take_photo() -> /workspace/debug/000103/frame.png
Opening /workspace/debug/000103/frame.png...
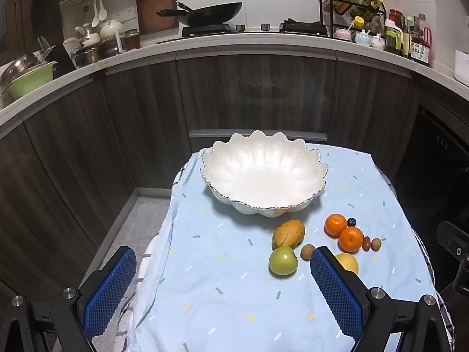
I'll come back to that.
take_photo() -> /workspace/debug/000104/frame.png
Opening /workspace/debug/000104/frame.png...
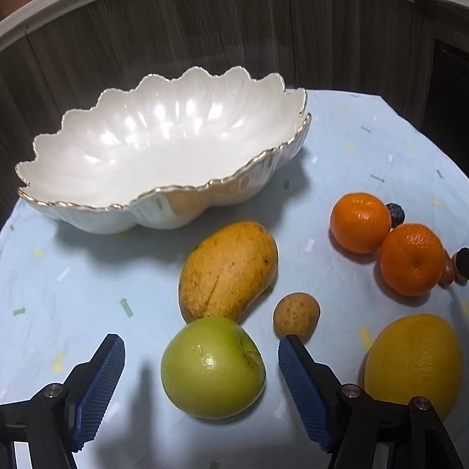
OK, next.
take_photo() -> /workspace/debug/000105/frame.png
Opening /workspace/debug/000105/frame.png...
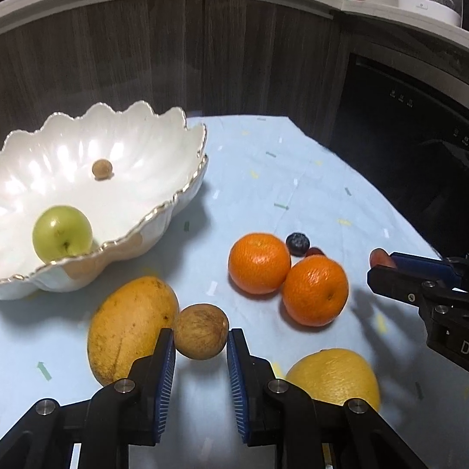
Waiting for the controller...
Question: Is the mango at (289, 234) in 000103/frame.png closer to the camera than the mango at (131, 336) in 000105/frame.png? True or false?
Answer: False

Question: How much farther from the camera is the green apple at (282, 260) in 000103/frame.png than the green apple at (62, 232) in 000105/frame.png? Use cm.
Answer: 14.4 cm

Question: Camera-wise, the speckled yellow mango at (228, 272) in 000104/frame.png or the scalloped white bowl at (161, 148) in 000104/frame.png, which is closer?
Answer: The speckled yellow mango

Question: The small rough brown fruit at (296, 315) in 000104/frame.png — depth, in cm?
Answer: 12.9 cm

